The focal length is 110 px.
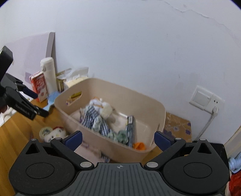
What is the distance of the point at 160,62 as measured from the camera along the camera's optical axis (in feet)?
1.370

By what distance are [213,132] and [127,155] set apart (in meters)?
0.549

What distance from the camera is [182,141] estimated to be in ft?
0.269

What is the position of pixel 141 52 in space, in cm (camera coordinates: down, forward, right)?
(-21.9, 42.8, 8.9)

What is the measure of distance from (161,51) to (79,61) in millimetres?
432

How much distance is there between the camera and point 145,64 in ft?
1.472

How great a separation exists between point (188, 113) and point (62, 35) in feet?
2.676

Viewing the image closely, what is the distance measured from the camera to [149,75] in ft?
1.536

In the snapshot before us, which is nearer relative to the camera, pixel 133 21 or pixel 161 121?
pixel 161 121

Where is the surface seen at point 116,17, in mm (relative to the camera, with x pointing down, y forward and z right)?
(-376, 375, -11)

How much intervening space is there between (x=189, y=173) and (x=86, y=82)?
426 mm

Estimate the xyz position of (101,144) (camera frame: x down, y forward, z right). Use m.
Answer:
(0.091, 0.247, -0.043)

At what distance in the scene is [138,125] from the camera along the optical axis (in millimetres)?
420

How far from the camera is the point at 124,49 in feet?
1.473

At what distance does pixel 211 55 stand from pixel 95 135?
0.496m

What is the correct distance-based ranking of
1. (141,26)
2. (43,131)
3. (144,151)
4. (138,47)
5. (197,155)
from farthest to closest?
1. (138,47)
2. (141,26)
3. (43,131)
4. (144,151)
5. (197,155)

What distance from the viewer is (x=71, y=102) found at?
39.3 cm

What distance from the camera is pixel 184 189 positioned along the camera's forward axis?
3.4 cm

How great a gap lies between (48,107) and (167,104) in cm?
53.6

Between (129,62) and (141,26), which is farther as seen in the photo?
(129,62)

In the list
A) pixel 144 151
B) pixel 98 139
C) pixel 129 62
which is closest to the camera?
pixel 144 151

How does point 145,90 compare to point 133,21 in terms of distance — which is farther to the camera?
point 145,90

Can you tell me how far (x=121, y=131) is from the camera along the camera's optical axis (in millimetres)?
327
